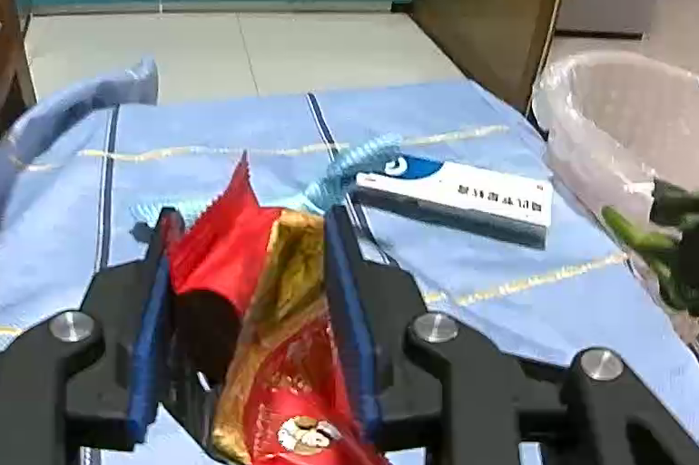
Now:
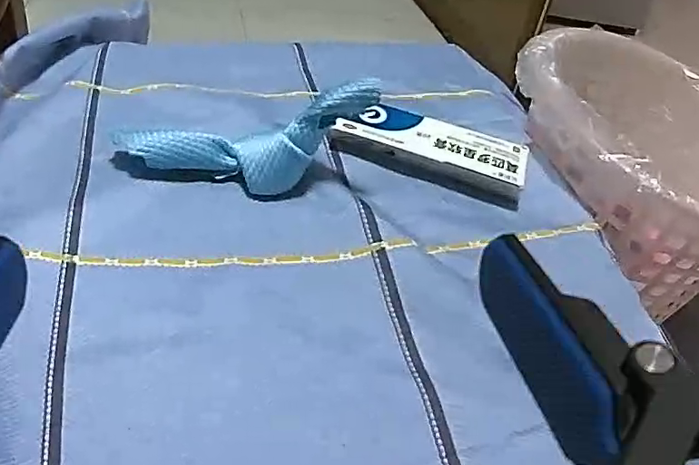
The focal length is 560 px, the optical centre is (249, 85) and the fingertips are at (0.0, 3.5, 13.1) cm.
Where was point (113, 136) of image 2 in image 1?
[131, 207]
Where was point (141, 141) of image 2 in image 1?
[159, 212]
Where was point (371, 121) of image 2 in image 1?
[393, 172]
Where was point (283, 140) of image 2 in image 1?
[305, 201]
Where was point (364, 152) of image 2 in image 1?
[387, 204]
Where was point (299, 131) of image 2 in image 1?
[320, 192]
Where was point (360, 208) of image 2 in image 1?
[386, 263]
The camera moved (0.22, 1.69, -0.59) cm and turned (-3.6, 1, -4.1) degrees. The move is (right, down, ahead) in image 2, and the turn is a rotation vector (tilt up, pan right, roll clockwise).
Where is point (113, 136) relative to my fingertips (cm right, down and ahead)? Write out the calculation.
In image 1: (131, 207)
Lens distortion: too large to triangulate
Estimated depth ≈ 33.2 cm
Right of the camera ≈ -8.3 cm
Down from the camera ≈ 3.1 cm
Offset = (right, down, depth) - fingertips = (-8.3, 3.1, 33.2) - (0.0, 3.5, 13.1) = (-8.3, -0.4, 20.1) cm
Between the fingers? no
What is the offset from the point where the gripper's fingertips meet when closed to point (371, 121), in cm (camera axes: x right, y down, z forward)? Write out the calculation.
In image 1: (393, 172)
Lens distortion: too large to triangulate
Estimated depth ≈ 36.3 cm
Right of the camera ≈ 8.1 cm
Down from the camera ≈ 2.3 cm
Offset = (right, down, depth) - fingertips = (8.1, 2.3, 36.3) - (0.0, 3.5, 13.1) = (8.1, -1.2, 23.2) cm
Between the fingers? no
